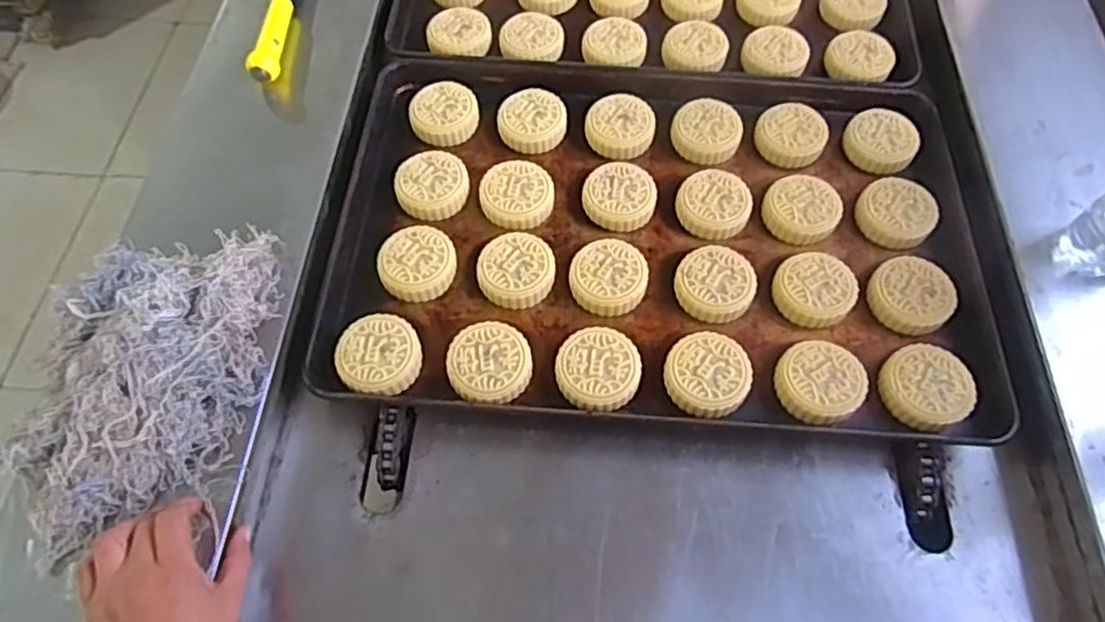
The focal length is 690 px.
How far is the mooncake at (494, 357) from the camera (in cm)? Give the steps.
Edges: (445, 362), (533, 362)
Real span ≈ 7.6 cm
Span in pixels = 533 − 445 = 88 px
Distance = focal length × real span / span in pixels = 690 × 7.6 / 88 = 59.6 cm
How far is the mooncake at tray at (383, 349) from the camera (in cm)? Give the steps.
Edges: (333, 355), (423, 355)
Real span ≈ 7.8 cm
Span in pixels = 423 − 333 = 90 px
Distance = focal length × real span / span in pixels = 690 × 7.8 / 90 = 59.8 cm
